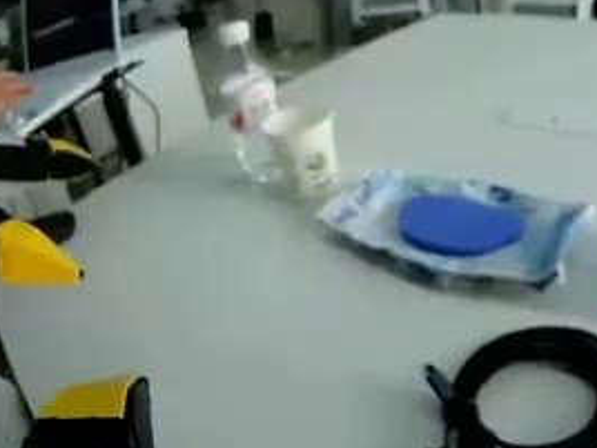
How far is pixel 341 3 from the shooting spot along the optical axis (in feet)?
11.093

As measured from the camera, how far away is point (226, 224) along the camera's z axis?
0.483 meters

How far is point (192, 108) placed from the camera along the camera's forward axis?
216.8 centimetres

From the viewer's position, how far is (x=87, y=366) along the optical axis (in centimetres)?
35.4

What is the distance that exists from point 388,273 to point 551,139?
10.28 inches

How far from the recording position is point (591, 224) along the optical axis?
13.04 inches

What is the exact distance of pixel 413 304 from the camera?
323 mm

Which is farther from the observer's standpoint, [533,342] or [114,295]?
[114,295]

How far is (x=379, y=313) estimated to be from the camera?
0.325 meters

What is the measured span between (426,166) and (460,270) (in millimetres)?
190

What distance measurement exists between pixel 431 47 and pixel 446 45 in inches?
1.25

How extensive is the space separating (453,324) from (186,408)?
18.9 centimetres

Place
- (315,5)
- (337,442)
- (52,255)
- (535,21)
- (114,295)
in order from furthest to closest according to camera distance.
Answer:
(315,5), (535,21), (114,295), (337,442), (52,255)

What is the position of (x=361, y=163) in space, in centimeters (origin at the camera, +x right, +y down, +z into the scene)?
(7.0, -6.7, 51.8)

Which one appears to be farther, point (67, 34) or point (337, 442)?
point (67, 34)

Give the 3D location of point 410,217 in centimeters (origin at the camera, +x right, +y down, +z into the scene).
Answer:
(9.4, -0.5, 38.7)

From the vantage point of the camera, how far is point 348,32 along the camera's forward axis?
11.539ft

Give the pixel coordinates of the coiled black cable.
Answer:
(529, 413)
